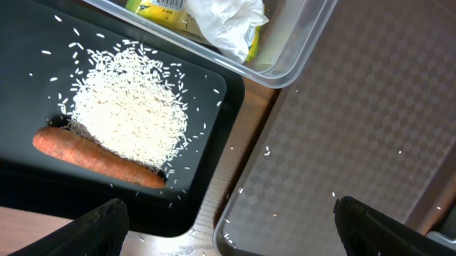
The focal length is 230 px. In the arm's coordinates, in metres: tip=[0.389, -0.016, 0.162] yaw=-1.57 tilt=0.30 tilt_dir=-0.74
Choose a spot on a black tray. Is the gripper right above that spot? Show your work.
Black tray: at (48, 187)
Spot straight below the gripper: (197, 123)
Gap right in the picture ≈ -0.157 m
Gap up in the picture ≈ -0.061 m
Picture right, in the arm's axes = (cos(yaw), sin(yaw)) = (cos(-1.57), sin(-1.57)) = (0.001, -1.000)
Picture up, in the arm's axes = (-sin(yaw), cos(yaw)) = (1.000, 0.001)
Move = gap right * picture right + gap up * picture up = -0.157 * (0.001, -1.000) + (-0.061) * (1.000, 0.001) = (-0.061, 0.157) m
New position = tip + move = (0.389, -0.016) + (-0.061, 0.157) = (0.328, 0.141) m
Distance to move = sqrt((-0.061)^2 + 0.157^2) = 0.168 m
Lined up (within 0.02 m)? 0.168 >= 0.02, so no
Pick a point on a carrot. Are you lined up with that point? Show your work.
Carrot: at (58, 142)
Spot straight below the gripper: (197, 123)
Gap right in the picture ≈ -0.128 m
Gap up in the picture ≈ -0.007 m
Picture right, in the arm's axes = (cos(yaw), sin(yaw)) = (cos(-1.57), sin(-1.57)) = (0.001, -1.000)
Picture up, in the arm's axes = (-sin(yaw), cos(yaw)) = (1.000, 0.001)
Move = gap right * picture right + gap up * picture up = -0.128 * (0.001, -1.000) + (-0.007) * (1.000, 0.001) = (-0.007, 0.128) m
New position = tip + move = (0.389, -0.016) + (-0.007, 0.128) = (0.382, 0.112) m
Distance to move = sqrt((-0.007)^2 + 0.128^2) = 0.128 m
Lined up (within 0.02 m)? 0.128 >= 0.02, so no
